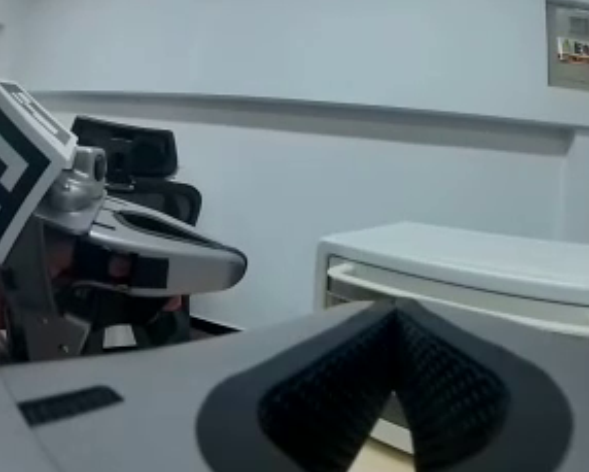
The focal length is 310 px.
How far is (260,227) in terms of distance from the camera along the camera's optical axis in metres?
1.903

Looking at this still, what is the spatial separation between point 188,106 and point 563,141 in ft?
7.563

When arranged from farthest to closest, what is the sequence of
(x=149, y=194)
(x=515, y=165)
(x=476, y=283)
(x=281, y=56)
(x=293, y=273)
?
(x=293, y=273), (x=281, y=56), (x=515, y=165), (x=149, y=194), (x=476, y=283)

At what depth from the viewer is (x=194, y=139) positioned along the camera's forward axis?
1.974 metres

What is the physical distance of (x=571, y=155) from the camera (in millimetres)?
1162

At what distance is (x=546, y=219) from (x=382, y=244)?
1541 mm

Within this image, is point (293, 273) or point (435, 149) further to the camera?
point (293, 273)

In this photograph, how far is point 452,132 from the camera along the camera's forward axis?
4.682ft

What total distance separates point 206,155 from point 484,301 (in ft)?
6.302

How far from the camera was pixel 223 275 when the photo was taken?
210mm

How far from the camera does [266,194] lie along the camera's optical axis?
6.078 feet

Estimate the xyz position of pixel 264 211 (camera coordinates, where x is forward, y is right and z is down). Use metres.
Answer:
(1.876, -0.175, -0.140)

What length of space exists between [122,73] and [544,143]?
9.236 feet

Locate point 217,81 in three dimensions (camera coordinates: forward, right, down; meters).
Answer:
(1.756, -0.504, -0.885)

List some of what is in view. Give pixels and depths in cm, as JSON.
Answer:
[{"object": "wall sign", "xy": [581, 48], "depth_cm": 98.5}]

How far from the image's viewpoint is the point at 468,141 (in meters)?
1.404

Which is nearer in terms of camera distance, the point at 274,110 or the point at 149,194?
the point at 149,194

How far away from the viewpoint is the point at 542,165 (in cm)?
127.7
